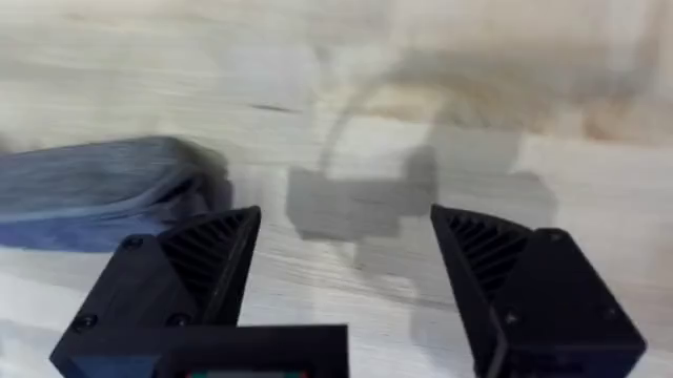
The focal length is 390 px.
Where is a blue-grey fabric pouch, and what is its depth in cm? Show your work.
Pixel: (89, 193)
Opposite edges: (95, 144), (108, 250)
Apparent size = √((108 − 95)² + (250 − 144)²) = 107 px
Real size ≈ 7.8 cm
Distance from the camera = focal length × real size ÷ apparent size = 390 × 7.8 ÷ 107 = 28.4 cm
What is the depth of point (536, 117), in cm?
25.5
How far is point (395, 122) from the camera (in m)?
0.273
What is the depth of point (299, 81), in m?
0.280
